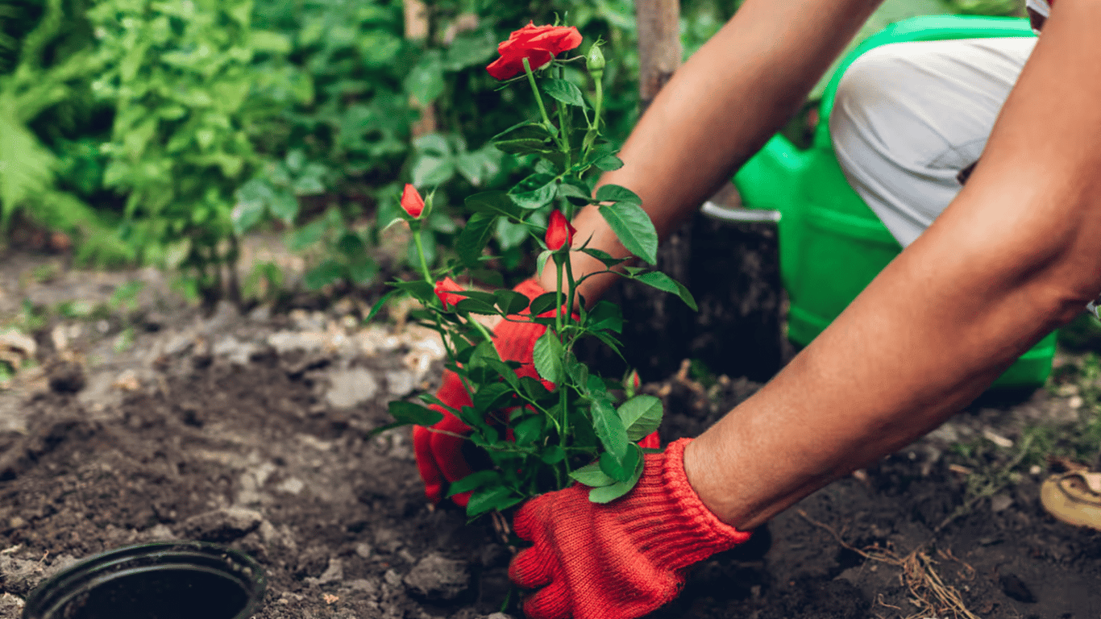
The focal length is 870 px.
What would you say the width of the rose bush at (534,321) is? 23.1 centimetres
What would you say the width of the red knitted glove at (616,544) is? 9.8 centimetres
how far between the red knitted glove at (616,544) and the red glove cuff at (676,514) 4.8 centimetres
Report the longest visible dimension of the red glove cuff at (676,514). 8.0 centimetres
